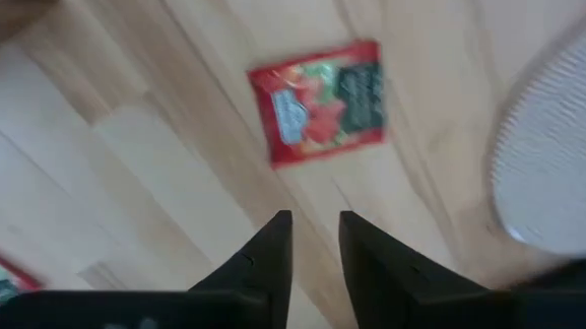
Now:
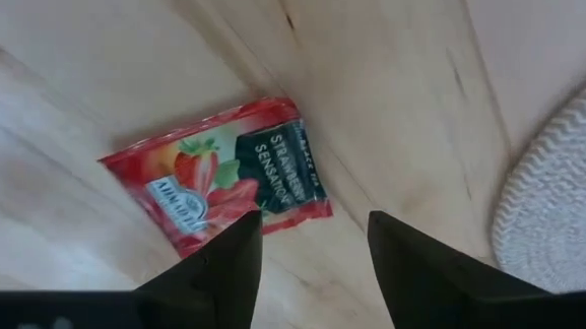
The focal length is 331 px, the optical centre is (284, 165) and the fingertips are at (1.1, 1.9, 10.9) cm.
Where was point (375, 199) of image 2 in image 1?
[413, 132]
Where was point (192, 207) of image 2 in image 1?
[297, 117]
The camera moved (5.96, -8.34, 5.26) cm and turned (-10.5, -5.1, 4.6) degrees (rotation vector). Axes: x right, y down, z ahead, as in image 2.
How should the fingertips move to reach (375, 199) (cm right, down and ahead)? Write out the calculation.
Match in image 1: (413, 132)
Lens distortion: small
Without the rotation = (413, 132) rotated by (10.5, 5.1, -4.6) degrees = (448, 54)
Disparity in y = 54 − 199 = -145 px
Pixels from centre = 54 − 165 = -111 px
Depth = (focal length × move down − pixels from centre × move ahead) ÷ disparity = (331 × (-8.34) − (-111) × 5.26) ÷ (-145) = (-2760.54 − (-583.86)) ÷ (-145) = -2176.68 ÷ (-145) = 15.0 cm
Right of the camera = (x − centre x) × depth ÷ focal length = (375 − 284) × 15.0 ÷ 331 = 4.1 cm
Down from the camera = (y − centre y) × depth ÷ focal length = (199 − 165) × 15.0 ÷ 331 = 1.5 cm
Offset = (right, down, depth) − fingertips = (4.1, 1.5, 15.0) − (1.1, 1.9, 10.9) = (3.0, -0.4, 4.1) cm
Is that point where the fingertips would close? no
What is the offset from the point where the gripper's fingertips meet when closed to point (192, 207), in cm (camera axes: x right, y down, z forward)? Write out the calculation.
Match in image 1: (297, 117)
Lens distortion: small
Without the rotation = (297, 117) rotated by (10.5, 5.1, -4.6) degrees = (321, 50)
Disparity in y = 50 − 207 = -157 px
Pixels from centre = 50 − 165 = -115 px
Depth = (focal length × move down − pixels from centre × move ahead) ÷ disparity = (331 × (-8.34) − (-115) × 5.26) ÷ (-157) = (-2760.54 − (-604.9)) ÷ (-157) = -2155.64 ÷ (-157) = 13.7 cm
Right of the camera = (x − centre x) × depth ÷ focal length = (192 − 284) × 13.7 ÷ 331 = -3.8 cm
Down from the camera = (y − centre y) × depth ÷ focal length = (207 − 165) × 13.7 ÷ 331 = 1.7 cm
Offset = (right, down, depth) − fingertips = (-3.8, 1.7, 13.7) − (1.1, 1.9, 10.9) = (-4.9, -0.2, 2.8) cm
Is that point where the fingertips would close? no
